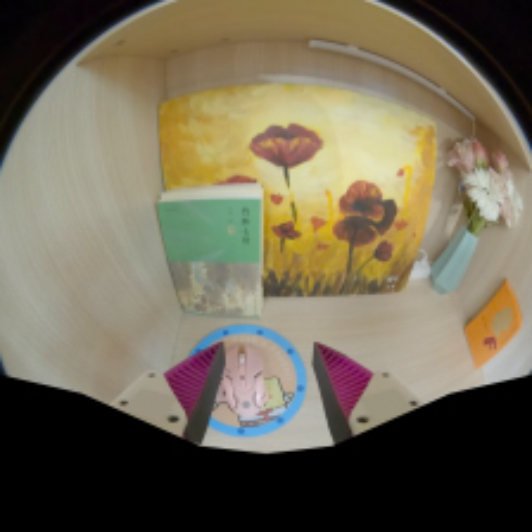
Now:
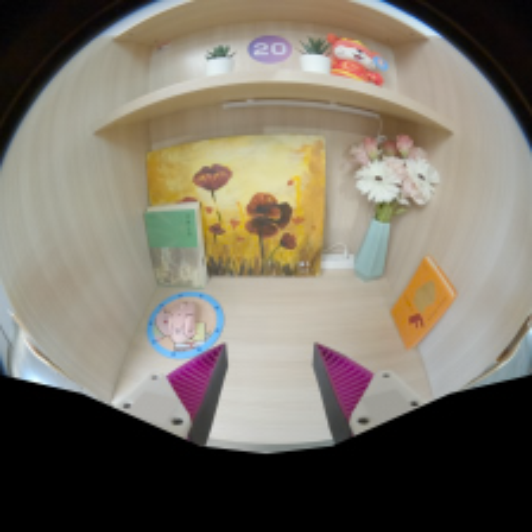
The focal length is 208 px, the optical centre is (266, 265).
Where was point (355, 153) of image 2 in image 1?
[461, 153]
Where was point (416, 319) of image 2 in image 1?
[491, 341]
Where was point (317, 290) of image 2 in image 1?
[404, 311]
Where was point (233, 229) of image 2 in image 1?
[314, 231]
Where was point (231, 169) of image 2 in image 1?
[321, 137]
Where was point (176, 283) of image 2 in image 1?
[216, 312]
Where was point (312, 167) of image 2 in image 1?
[424, 158]
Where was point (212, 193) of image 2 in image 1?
[285, 172]
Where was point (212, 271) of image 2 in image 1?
[270, 292]
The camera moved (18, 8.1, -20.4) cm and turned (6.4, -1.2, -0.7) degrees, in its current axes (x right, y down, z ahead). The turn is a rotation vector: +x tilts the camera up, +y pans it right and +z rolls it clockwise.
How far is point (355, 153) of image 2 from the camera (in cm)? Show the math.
In image 1: (461, 153)
Lens distortion: too large to triangulate
Depth by eye ≈ 42.3 cm
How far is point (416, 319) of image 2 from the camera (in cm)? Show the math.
In image 1: (491, 341)
Lens distortion: too large to triangulate
Depth by eye ≈ 37.1 cm
